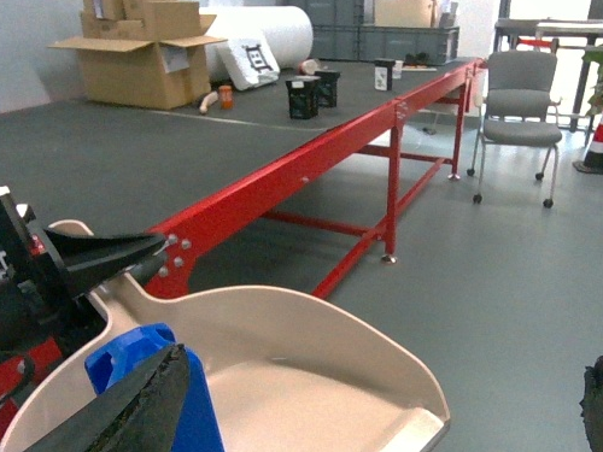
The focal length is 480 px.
the spot at (246,192) depth (from camera) (millimeters)	1091
camera depth of the spot at (396,95) (millimeters)	2025
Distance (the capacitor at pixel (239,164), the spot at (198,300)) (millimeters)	Not in the image
red-framed bench position in the image	(311,154)
